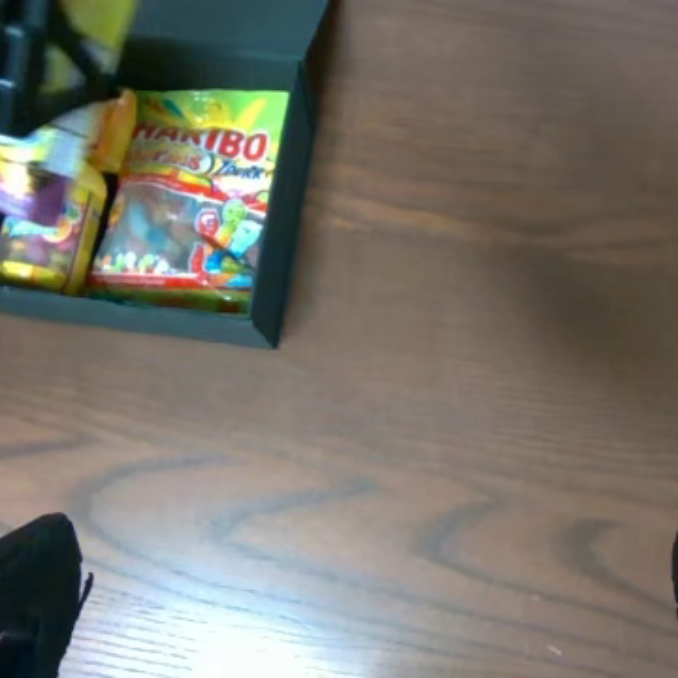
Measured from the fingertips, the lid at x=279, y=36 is 39.7 cm away.
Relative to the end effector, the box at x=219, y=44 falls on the left.
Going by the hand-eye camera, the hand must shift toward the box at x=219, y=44 up.
